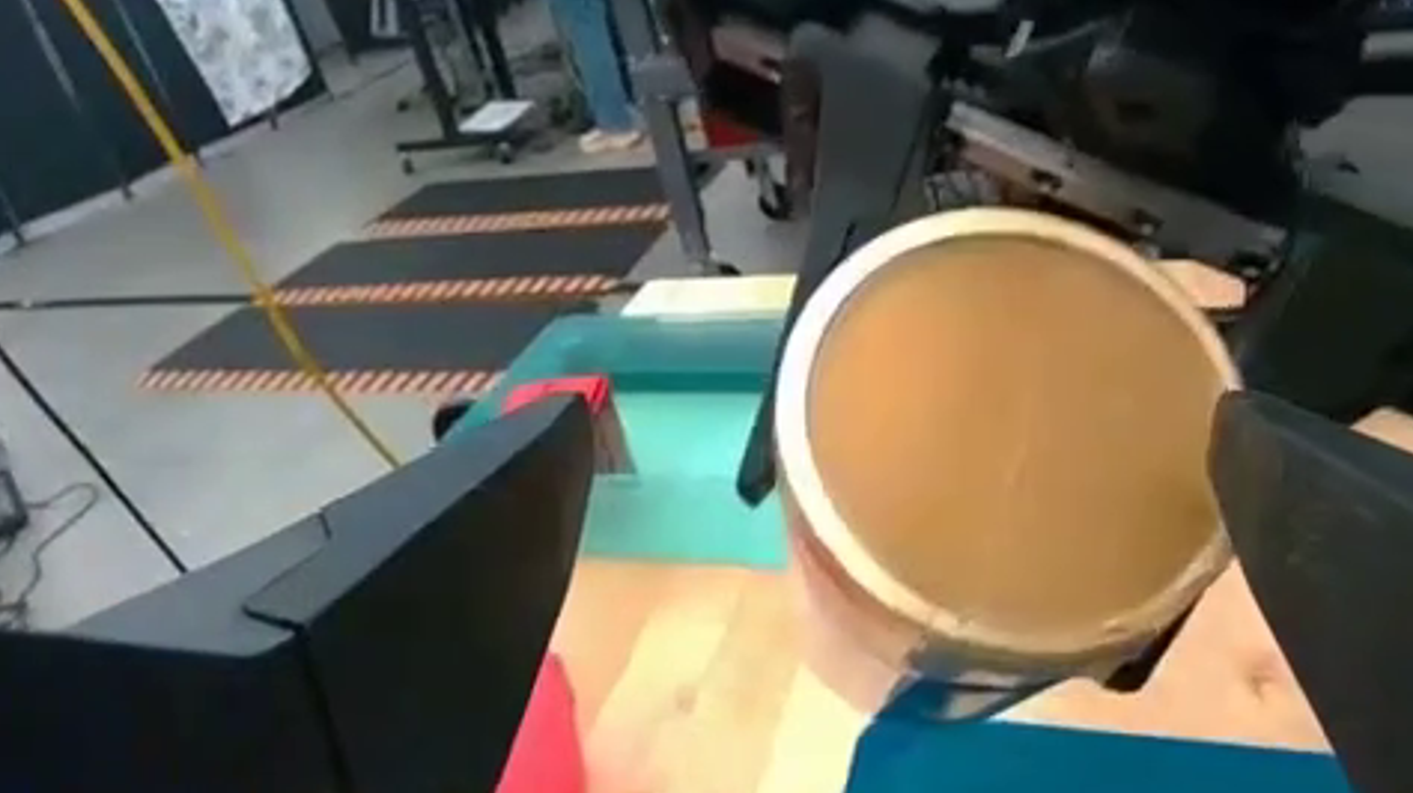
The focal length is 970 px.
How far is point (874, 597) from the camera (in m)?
0.114
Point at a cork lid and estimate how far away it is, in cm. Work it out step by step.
Location: (1009, 374)
Edge pixels: (992, 652), (1015, 211)
Size in the image = √((1015 - 992)² + (652 - 211)²) = 442 px
Physical size ≈ 5.8 cm
Distance from the camera = focal length × physical size / size in the image = 970 × 5.8 / 442 = 12.7 cm
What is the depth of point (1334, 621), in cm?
8.5
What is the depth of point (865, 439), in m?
0.124
